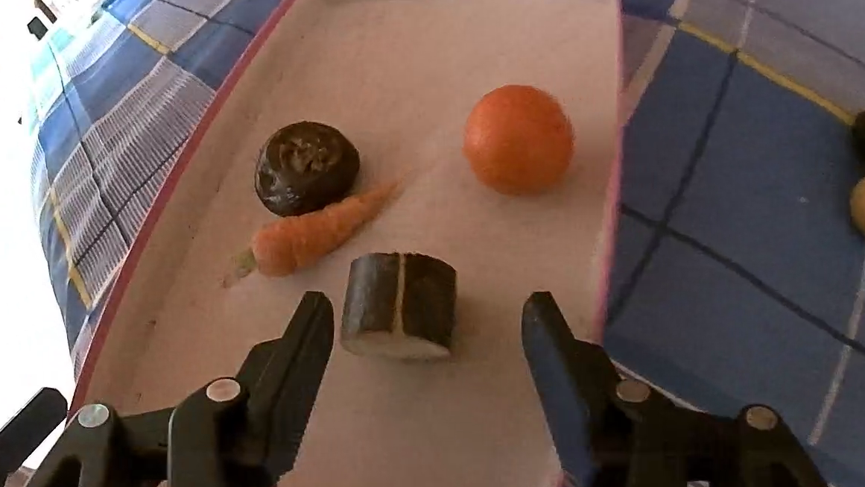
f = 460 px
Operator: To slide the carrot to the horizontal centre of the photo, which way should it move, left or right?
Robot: Right.
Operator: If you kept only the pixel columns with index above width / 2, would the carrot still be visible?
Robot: No.
